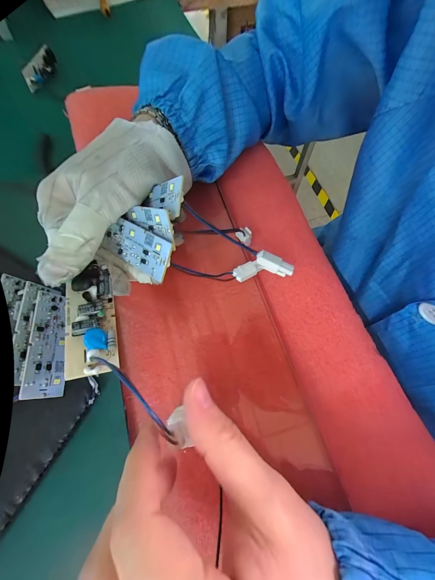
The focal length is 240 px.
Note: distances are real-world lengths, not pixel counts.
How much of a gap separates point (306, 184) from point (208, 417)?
4.315 feet

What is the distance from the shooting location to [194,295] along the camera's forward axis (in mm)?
196

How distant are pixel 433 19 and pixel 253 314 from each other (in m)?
0.211

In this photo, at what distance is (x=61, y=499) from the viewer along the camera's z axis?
149 mm

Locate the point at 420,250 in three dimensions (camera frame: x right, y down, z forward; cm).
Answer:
(15.7, -3.0, 18.9)

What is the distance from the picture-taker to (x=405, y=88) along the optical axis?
0.554 feet

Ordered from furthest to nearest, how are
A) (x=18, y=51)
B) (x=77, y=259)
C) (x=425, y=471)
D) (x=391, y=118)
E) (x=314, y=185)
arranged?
(x=314, y=185) > (x=18, y=51) > (x=391, y=118) > (x=425, y=471) > (x=77, y=259)

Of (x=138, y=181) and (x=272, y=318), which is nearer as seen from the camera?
(x=138, y=181)

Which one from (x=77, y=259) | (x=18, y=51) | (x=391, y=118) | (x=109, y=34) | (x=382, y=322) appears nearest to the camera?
(x=77, y=259)

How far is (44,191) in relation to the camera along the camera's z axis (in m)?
0.154

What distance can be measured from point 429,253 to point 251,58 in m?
0.225

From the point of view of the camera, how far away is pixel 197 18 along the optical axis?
18.92 inches

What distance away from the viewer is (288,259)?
208mm

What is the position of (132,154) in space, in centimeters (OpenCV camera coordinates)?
(-5.2, -8.3, 15.0)

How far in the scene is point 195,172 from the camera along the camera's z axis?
0.202 metres

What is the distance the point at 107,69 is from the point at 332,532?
2.537 ft

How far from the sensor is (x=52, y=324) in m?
0.160

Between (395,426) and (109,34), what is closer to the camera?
(395,426)

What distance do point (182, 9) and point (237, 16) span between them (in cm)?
20.3

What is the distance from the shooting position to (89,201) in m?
0.136

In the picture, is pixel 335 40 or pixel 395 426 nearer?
pixel 395 426

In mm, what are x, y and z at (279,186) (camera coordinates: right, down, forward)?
(62, -103, 244)

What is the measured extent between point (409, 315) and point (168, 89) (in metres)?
0.256
